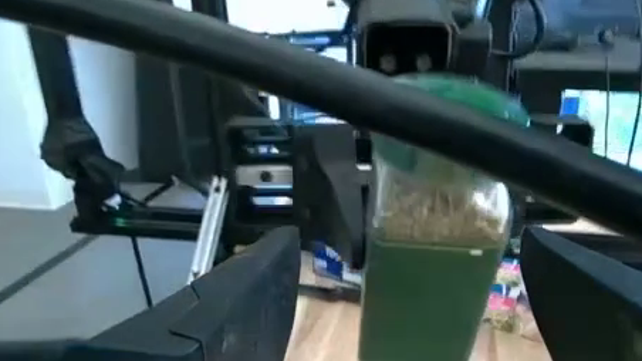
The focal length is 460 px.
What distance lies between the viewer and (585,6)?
170.1cm

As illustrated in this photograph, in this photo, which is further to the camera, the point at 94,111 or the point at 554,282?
the point at 94,111

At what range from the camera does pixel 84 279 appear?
211.1 centimetres

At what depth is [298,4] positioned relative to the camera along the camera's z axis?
3388 mm

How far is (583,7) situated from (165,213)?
175.5 centimetres

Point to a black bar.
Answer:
(191,30)

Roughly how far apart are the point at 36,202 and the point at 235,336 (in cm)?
329.9

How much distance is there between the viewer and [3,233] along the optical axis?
2.596 metres

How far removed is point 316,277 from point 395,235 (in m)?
0.496

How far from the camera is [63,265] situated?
7.316 ft

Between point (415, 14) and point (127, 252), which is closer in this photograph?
point (415, 14)

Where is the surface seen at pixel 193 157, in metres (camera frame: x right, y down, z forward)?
(-0.784, -0.149, 2.969)

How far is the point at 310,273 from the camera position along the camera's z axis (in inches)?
24.35

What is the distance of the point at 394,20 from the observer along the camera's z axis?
0.709 ft

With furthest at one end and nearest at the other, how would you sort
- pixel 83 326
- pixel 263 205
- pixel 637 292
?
pixel 83 326 > pixel 263 205 > pixel 637 292

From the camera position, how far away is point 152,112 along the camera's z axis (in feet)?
9.877

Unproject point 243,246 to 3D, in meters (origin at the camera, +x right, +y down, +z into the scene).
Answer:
(-0.112, 0.098, 0.701)

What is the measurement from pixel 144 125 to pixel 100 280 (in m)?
1.262
